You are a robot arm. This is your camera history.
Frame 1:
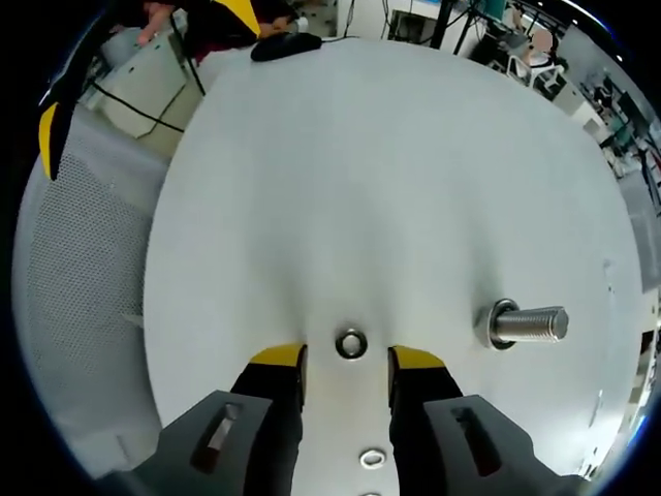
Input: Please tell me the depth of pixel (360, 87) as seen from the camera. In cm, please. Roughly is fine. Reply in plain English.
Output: The camera is separated from pixel (360, 87) by 19 cm.
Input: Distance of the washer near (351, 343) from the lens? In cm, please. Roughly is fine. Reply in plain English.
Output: From the viewpoint of this photo, the washer near (351, 343) is 12 cm away.
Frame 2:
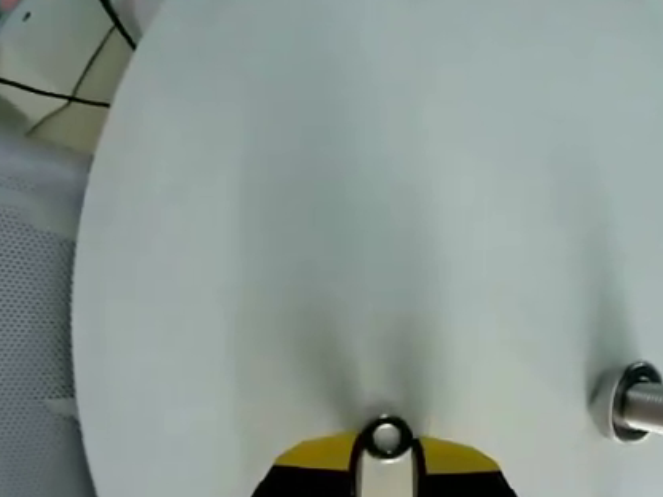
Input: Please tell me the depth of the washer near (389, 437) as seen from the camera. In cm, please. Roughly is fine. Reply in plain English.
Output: The washer near (389, 437) lies at roughly 11 cm from the camera.
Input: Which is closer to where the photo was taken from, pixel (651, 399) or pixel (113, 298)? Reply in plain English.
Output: Of pixel (651, 399) and pixel (113, 298), the lower depth value goes to pixel (651, 399).
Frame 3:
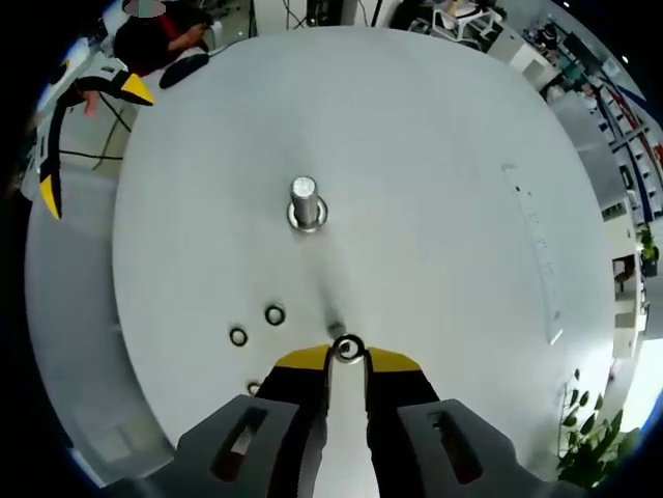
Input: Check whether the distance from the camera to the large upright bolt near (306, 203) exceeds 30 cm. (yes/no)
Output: No
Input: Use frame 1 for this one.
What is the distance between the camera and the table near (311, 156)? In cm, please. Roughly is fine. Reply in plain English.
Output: The estimated depth of the table near (311, 156) from the camera is 16 cm.
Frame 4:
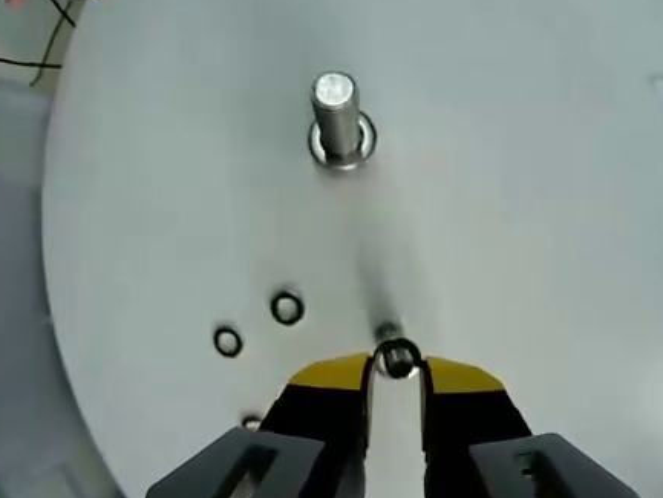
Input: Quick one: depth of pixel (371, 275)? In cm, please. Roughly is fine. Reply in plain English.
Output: The estimated depth of pixel (371, 275) from the camera is 17 cm.
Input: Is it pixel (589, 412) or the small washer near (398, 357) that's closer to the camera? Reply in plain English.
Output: Of pixel (589, 412) and the small washer near (398, 357), nearest the camera position is the small washer near (398, 357).
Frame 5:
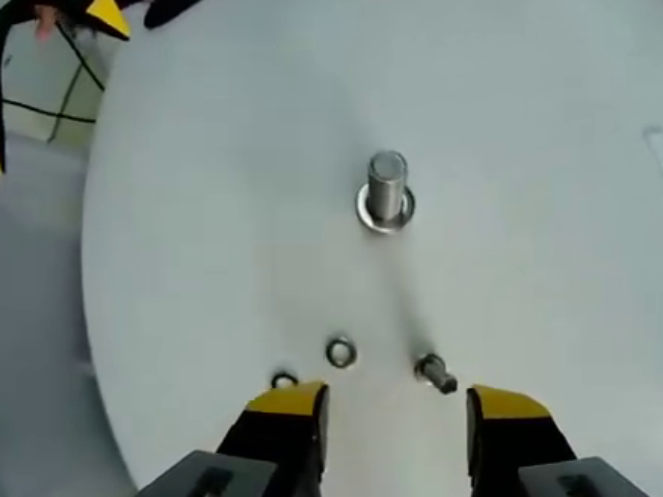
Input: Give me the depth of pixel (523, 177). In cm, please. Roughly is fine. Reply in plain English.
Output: The image puts pixel (523, 177) at a depth of 20 cm.
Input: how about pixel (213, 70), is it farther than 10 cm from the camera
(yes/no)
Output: Yes
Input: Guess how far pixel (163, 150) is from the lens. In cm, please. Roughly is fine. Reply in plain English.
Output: Seen from the camera, pixel (163, 150) lies at a depth of 25 cm.
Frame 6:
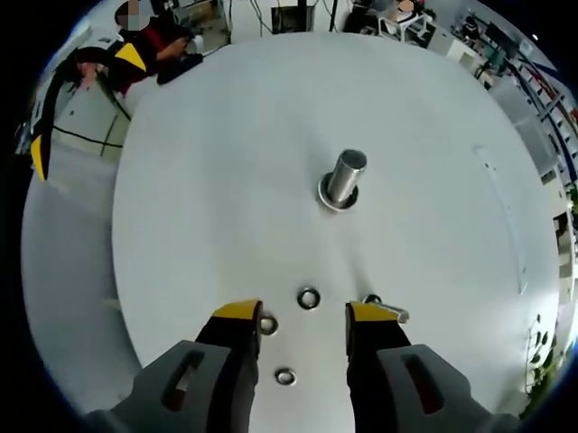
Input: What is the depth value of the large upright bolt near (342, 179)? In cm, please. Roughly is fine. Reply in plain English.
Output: The distance from the camera to the large upright bolt near (342, 179) is 12 cm.
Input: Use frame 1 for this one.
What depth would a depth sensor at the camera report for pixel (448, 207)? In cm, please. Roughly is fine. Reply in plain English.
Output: The camera's distance to pixel (448, 207) comes out to 15 cm.
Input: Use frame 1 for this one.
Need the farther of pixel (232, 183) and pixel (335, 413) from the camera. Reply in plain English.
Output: Between pixel (232, 183) and pixel (335, 413), the object deeper in the scene is pixel (232, 183).
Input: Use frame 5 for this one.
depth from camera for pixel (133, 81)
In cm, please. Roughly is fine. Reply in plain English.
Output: The range from the camera to pixel (133, 81) is 29 cm.
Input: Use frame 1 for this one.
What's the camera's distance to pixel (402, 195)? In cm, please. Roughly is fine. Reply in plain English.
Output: Seen from the camera, pixel (402, 195) lies at a depth of 15 cm.
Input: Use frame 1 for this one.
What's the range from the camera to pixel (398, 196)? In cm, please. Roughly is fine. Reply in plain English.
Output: The image puts pixel (398, 196) at a depth of 15 cm.
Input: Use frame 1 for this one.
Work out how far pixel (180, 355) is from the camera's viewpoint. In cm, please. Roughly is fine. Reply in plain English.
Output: From where the picture was taken, pixel (180, 355) is about 12 cm away.
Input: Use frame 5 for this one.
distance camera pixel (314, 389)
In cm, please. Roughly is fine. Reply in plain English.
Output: From where the picture was taken, pixel (314, 389) is about 10 cm away.
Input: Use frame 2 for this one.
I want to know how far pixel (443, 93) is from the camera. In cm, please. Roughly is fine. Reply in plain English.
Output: The z-distance from the camera to pixel (443, 93) is 15 cm.
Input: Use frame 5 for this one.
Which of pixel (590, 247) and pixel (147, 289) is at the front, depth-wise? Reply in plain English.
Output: Between pixel (590, 247) and pixel (147, 289), the one more in the foreground is pixel (590, 247).
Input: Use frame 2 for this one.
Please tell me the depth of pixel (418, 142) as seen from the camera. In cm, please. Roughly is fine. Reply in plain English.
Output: The image puts pixel (418, 142) at a depth of 15 cm.
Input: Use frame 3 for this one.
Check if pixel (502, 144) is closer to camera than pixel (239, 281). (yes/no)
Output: No
